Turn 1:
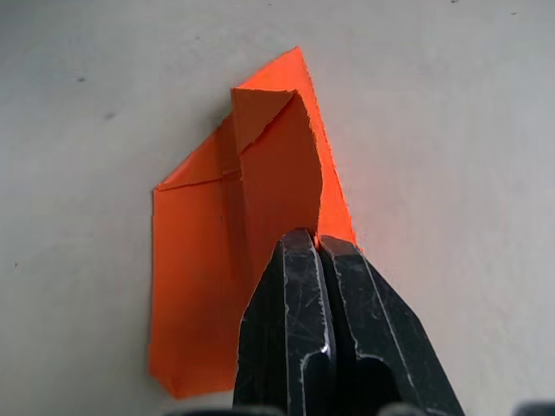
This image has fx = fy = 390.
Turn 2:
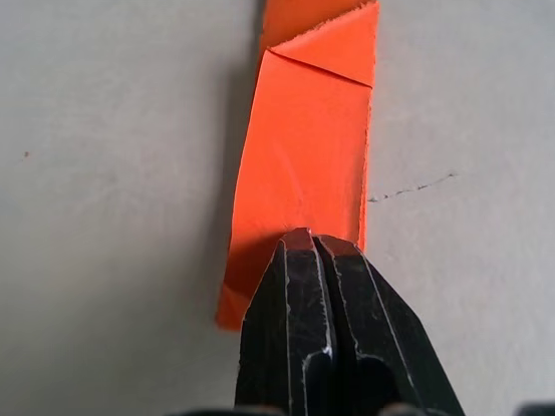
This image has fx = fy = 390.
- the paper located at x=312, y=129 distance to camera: 11.7 cm
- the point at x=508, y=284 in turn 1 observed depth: 12.5 cm
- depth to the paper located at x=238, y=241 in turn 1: 13.9 cm
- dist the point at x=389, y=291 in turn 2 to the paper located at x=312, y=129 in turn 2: 6.0 cm
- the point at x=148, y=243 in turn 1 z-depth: 14.9 cm
